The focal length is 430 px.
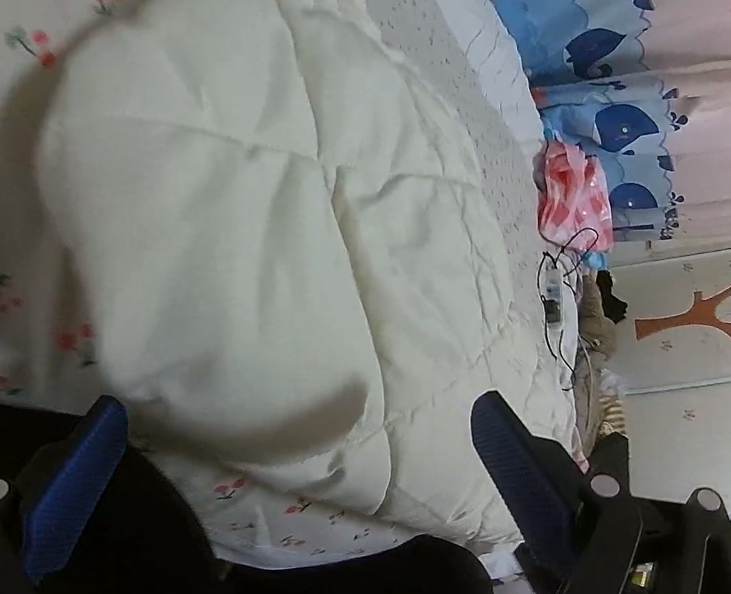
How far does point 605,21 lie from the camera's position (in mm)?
877

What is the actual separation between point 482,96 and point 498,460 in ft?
2.614

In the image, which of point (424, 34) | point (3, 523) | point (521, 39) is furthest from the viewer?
point (521, 39)

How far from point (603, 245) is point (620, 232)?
53.3 centimetres

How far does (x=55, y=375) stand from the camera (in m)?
0.110

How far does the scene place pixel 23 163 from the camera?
0.316 ft

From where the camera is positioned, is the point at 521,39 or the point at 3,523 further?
the point at 521,39

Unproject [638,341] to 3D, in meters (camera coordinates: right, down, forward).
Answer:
(1.216, 0.201, 1.592)

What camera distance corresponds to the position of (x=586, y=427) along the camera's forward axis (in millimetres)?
1088

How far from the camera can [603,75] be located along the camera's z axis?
107.9 cm

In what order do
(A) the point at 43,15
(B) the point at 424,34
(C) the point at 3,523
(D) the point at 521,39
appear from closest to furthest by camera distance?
(C) the point at 3,523
(A) the point at 43,15
(B) the point at 424,34
(D) the point at 521,39

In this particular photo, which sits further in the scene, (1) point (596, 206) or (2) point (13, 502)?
(1) point (596, 206)

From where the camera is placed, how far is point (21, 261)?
0.098 m

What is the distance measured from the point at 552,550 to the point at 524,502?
1.7 cm

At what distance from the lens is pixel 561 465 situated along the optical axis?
3.18 inches

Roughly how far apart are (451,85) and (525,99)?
482mm

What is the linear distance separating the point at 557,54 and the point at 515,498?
1.320m

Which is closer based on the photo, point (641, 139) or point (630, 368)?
point (641, 139)

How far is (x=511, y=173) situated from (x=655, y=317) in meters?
1.359

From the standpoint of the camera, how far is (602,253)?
47.95 inches

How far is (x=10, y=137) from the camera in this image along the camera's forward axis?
0.091m

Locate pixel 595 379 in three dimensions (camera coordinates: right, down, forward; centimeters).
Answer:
(70.0, 24.7, 113.2)

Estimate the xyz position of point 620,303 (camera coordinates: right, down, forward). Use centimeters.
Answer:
(118.0, 3.9, 171.0)
